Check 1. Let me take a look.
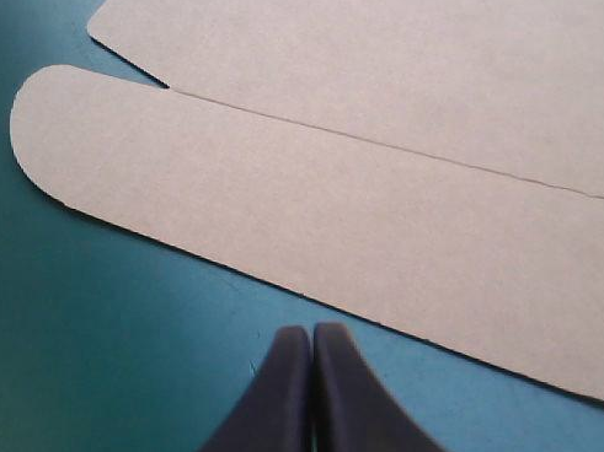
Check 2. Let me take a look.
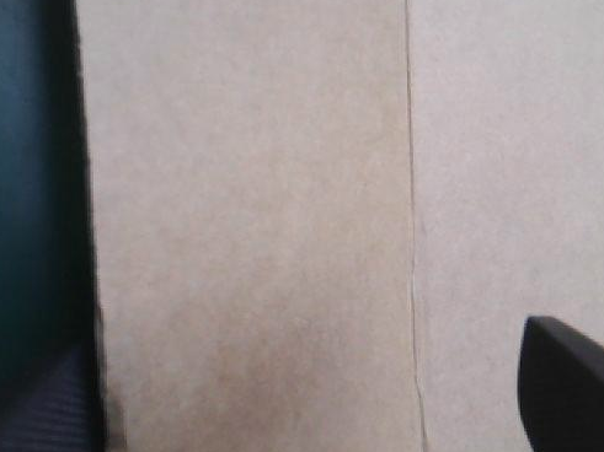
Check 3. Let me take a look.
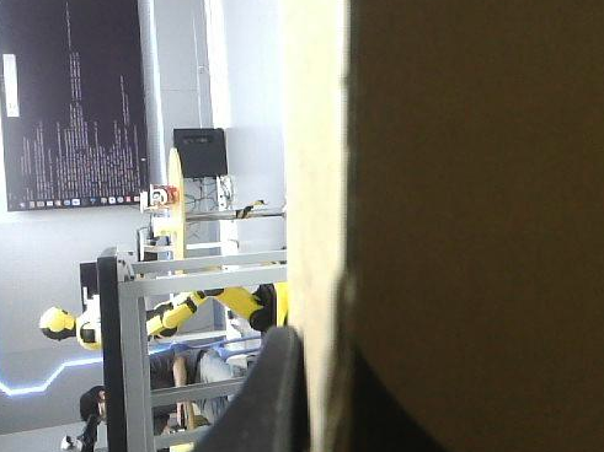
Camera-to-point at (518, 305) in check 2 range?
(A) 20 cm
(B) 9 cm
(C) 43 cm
A
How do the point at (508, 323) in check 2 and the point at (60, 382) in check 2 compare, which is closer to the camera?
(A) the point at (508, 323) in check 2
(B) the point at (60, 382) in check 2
B
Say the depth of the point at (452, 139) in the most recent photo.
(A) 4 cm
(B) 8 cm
B
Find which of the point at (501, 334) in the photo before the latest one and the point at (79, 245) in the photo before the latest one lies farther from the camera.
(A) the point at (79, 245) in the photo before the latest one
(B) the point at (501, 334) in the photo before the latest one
B
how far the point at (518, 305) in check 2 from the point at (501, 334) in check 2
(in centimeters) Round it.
1 cm
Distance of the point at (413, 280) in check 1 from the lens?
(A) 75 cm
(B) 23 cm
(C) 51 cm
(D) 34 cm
B
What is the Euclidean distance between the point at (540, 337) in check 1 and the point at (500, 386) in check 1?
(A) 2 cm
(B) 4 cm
A
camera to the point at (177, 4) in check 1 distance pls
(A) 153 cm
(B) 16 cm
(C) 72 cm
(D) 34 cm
D
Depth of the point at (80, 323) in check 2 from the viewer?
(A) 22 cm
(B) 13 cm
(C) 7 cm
B
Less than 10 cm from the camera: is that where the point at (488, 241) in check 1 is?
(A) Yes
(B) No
B
